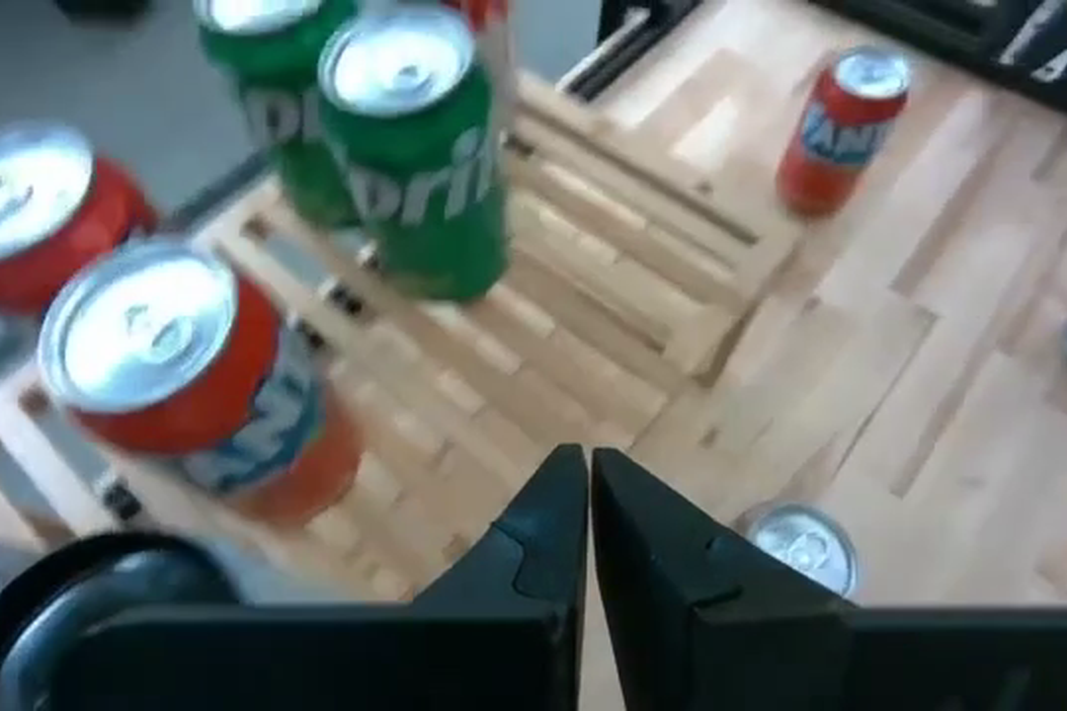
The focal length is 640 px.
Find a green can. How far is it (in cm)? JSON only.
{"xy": [402, 78], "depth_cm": 21.6}
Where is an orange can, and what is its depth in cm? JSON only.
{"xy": [30, 206], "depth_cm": 19.8}
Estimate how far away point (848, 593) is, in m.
0.30
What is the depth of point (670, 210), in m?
0.34
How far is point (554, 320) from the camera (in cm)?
31.6
